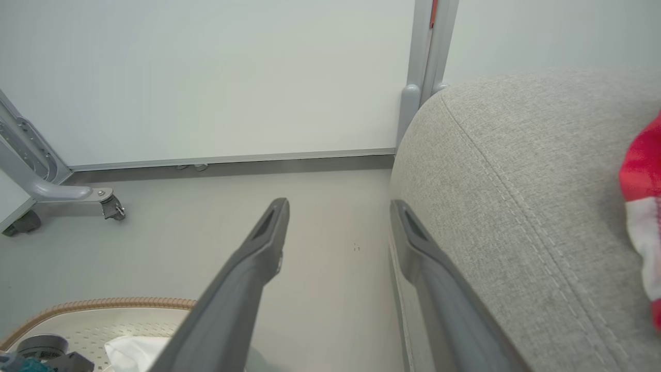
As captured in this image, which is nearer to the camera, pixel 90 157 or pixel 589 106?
pixel 589 106

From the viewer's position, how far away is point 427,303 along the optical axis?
2.76 inches

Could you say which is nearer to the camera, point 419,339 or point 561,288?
point 561,288

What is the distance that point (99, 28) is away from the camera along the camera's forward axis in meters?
0.469

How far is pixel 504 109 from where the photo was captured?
0.697ft

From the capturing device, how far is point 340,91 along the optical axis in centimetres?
55.4

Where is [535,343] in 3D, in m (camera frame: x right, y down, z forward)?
(0.097, 0.075, 0.115)

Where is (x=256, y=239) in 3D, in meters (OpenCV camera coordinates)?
(-0.025, 0.018, 0.086)

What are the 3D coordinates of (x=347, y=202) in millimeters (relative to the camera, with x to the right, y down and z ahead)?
(41, 41, 610)

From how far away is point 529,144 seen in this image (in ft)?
0.572

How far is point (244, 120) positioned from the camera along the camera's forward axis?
0.601 meters

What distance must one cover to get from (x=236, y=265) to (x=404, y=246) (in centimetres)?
5.5

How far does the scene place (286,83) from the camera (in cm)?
54.5

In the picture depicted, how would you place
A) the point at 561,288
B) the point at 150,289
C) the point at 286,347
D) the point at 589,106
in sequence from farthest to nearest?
the point at 150,289, the point at 286,347, the point at 589,106, the point at 561,288

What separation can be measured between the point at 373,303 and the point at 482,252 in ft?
1.027

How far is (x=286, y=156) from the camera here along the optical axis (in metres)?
0.669

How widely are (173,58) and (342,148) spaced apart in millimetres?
416

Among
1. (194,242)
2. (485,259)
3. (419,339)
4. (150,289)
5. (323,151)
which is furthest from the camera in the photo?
(323,151)

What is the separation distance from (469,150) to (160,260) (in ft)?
1.965

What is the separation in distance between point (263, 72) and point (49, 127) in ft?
1.948

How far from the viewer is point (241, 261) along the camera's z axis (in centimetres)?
7.7

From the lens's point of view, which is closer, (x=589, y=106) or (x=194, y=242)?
(x=589, y=106)

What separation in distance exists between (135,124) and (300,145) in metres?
0.408
